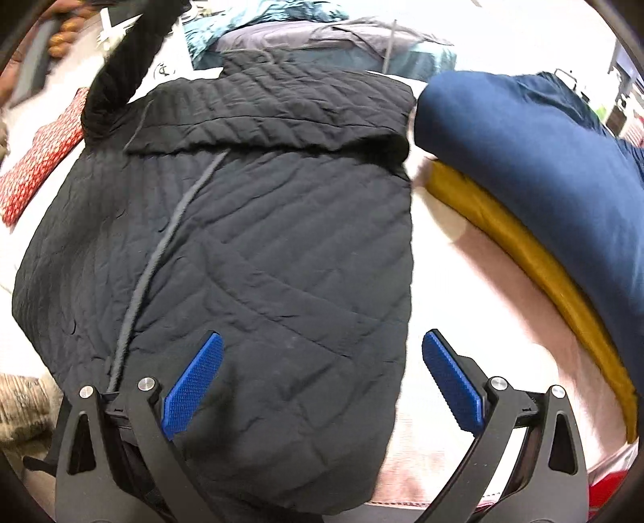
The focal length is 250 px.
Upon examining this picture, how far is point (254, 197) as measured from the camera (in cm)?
21.6

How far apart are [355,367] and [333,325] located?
0.032 m

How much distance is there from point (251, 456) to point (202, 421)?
0.128 ft

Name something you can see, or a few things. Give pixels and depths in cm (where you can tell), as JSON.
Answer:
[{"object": "red patterned cloth", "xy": [40, 153]}, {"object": "large black quilted jacket", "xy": [250, 250], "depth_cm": 18.8}, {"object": "pink dotted bed cover", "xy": [483, 305], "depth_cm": 17.8}, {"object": "folded navy garment", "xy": [535, 160]}, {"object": "raised sleeve", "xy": [120, 64]}]

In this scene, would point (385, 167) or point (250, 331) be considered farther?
point (385, 167)

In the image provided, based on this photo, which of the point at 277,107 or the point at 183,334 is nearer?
the point at 183,334

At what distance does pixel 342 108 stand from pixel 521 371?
319 millimetres

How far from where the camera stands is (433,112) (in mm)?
175

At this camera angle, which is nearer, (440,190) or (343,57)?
(440,190)

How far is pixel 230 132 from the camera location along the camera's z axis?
25.0cm

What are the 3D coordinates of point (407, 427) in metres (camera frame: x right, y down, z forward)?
(0.058, 0.110, 0.134)

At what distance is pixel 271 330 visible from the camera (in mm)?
158

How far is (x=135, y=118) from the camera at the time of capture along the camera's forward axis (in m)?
0.258

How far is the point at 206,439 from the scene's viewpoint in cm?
11.5

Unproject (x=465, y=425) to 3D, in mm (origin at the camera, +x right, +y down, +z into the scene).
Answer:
(50, 56, 61)

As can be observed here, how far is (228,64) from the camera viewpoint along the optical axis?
328 millimetres

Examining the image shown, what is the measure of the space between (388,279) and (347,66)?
100.8 cm

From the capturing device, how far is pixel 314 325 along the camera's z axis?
0.526 ft
